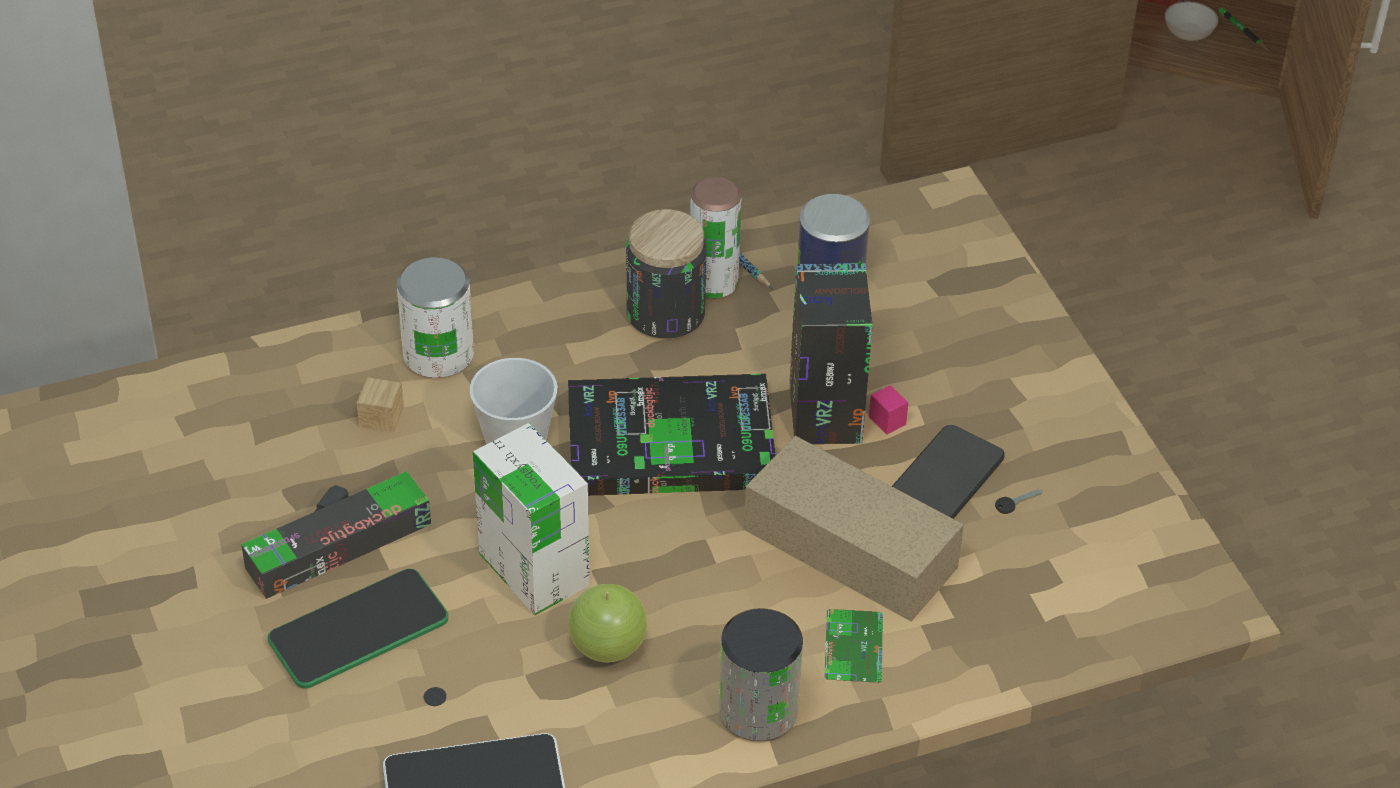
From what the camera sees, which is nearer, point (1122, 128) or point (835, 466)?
point (835, 466)

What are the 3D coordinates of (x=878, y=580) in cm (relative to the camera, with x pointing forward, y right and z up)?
(254.1, 17.1, -17.8)

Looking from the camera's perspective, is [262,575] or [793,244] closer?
[262,575]

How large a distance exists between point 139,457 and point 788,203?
5.384 ft

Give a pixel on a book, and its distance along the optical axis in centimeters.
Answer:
(670, 433), 268.6 centimeters

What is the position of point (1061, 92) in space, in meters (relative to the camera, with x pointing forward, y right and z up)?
(4.151, 0.565, 0.471)

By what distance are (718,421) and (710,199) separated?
0.791 feet

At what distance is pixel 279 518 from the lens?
2629 millimetres

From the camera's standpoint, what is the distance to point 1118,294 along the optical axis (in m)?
3.990

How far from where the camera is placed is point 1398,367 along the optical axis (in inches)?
153.20

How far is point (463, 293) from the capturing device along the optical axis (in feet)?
8.870

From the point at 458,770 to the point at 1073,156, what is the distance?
2.102 metres

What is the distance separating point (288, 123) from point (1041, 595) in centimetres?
203.0

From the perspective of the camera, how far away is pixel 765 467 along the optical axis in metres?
2.598

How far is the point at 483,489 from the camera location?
98.96 inches

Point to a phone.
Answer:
(950, 470)

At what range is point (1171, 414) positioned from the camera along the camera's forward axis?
3817mm

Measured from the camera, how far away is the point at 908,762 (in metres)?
3.379
